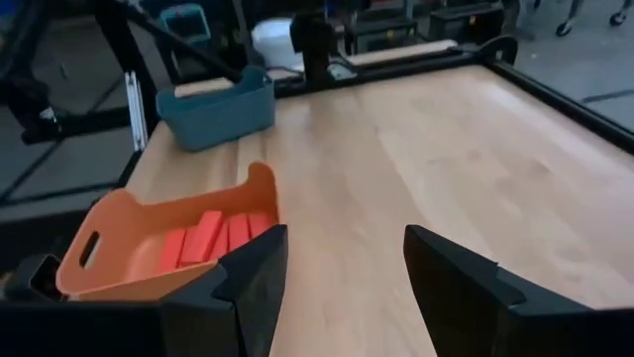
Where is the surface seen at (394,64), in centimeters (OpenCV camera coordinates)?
(17.4, -26.6, 73.8)

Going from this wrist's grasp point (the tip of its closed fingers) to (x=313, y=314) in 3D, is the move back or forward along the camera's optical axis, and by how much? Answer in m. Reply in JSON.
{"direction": "forward", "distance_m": 0.196}

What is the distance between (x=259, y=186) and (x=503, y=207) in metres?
0.297

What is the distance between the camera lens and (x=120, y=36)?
1.940 ft

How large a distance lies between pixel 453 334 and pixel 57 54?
4724 mm

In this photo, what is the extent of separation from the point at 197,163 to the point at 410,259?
50.0 cm

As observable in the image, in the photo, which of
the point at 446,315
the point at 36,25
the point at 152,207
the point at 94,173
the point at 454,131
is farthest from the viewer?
the point at 94,173

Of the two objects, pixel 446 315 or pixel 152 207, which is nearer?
pixel 446 315

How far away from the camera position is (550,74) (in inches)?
100.15

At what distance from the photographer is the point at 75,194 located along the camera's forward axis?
78.93 inches

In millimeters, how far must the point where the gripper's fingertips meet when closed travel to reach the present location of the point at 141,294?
248

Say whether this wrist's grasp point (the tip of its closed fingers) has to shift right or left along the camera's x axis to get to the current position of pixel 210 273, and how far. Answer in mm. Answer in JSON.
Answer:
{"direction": "left", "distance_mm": 34}

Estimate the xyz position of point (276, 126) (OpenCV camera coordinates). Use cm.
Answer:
(-8.1, -10.2, 60.8)

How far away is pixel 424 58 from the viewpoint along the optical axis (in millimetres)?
748

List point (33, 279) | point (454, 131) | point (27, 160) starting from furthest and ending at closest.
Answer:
point (27, 160), point (454, 131), point (33, 279)

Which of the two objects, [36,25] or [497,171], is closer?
[497,171]

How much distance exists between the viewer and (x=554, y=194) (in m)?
0.389

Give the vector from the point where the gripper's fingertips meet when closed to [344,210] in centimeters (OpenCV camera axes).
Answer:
(2.1, 2.0, 30.1)

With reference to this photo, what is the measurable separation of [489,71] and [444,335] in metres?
0.747

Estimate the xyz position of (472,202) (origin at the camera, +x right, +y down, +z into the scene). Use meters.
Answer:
(0.189, 0.028, 0.395)

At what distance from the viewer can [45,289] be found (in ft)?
1.085

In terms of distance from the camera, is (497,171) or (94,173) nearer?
(497,171)

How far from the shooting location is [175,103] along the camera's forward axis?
60.7cm

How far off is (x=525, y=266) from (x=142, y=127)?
659 mm

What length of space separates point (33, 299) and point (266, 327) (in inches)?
15.12

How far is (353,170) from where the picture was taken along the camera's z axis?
0.473 meters

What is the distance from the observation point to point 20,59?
2.007 feet
